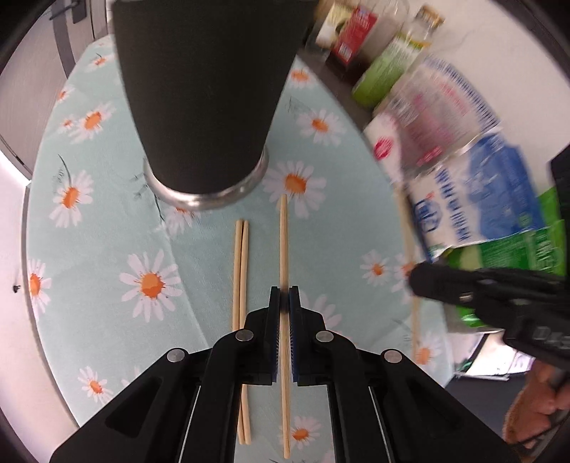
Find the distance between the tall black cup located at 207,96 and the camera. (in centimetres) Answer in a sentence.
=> The tall black cup located at 207,96 is at a depth of 7.9 centimetres.
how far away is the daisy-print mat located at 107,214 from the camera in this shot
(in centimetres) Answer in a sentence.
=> Along the camera's viewing axis, the daisy-print mat located at 107,214 is 14.6 centimetres out.
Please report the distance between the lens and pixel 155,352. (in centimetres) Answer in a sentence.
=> The distance from the camera to pixel 155,352 is 13.1 centimetres.
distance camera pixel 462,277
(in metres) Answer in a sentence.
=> Pixel 462,277 is at a depth of 0.087 metres.
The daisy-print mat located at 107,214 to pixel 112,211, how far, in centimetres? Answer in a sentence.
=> The estimated distance from pixel 112,211 to the daisy-print mat located at 107,214 is 0.6 centimetres.
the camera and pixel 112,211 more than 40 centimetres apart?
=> Nope.
